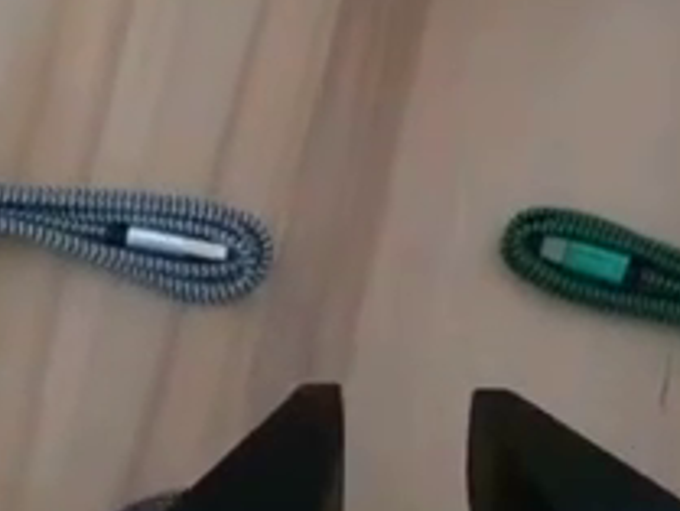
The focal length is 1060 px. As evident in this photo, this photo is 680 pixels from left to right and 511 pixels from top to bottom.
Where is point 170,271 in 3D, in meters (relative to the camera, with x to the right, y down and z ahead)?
(-0.048, 0.005, 0.298)

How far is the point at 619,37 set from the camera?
1.090ft

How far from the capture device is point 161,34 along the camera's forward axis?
0.32 metres

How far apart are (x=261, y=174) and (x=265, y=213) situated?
0.47 inches

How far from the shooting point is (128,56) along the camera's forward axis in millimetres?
319

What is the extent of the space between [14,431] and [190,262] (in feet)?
0.22

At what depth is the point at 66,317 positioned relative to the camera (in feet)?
0.99

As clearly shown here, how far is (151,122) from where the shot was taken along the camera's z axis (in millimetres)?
315

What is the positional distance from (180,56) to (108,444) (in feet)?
0.39

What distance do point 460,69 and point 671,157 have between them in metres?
0.07

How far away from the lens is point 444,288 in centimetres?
31.1

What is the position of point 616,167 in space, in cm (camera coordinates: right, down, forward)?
(8.4, -2.7, 32.3)

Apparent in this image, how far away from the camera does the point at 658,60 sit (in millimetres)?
332

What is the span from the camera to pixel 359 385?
11.94 inches

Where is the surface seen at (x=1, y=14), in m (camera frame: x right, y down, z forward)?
(-0.103, -0.073, 0.320)

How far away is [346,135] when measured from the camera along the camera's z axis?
0.32 m

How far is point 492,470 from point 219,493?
29 millimetres

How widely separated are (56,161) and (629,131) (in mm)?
174
